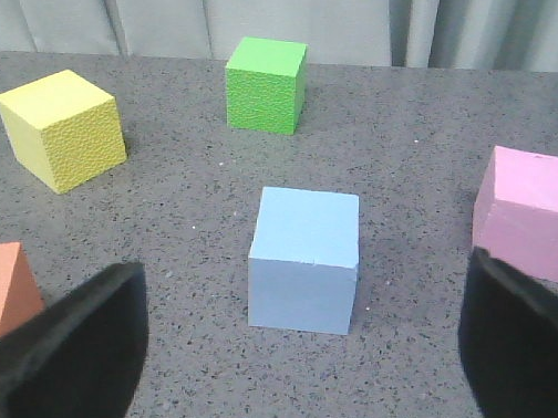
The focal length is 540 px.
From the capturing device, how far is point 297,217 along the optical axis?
31.6 cm

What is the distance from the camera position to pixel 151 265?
36.7 cm

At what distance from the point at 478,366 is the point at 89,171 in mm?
376

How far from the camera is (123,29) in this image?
570 millimetres

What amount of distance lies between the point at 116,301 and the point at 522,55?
2.055 feet

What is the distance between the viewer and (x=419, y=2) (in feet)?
1.781

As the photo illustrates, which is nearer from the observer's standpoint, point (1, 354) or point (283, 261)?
point (1, 354)

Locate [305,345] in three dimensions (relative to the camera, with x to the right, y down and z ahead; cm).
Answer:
(1.5, 8.0, 32.5)

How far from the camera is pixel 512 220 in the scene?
0.339 meters

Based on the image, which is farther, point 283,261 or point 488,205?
point 488,205

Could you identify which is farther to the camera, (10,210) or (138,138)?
(138,138)

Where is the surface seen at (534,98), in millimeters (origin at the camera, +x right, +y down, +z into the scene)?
(259, -112, 537)

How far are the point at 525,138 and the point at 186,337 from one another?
34.7 centimetres

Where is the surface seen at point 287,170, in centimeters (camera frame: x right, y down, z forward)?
(0.7, -3.1, 44.5)

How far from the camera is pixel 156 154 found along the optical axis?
1.499ft

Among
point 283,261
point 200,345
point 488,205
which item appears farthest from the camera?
point 488,205

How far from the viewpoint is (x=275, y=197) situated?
32.9cm

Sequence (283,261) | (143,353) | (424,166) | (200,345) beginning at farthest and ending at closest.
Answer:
(424,166) → (200,345) → (283,261) → (143,353)

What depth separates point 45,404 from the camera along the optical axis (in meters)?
0.074

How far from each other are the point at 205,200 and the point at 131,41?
0.818 feet

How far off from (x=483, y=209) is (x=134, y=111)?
31.9 cm

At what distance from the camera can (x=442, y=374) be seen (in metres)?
0.313

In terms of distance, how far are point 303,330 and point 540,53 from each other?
44.7cm
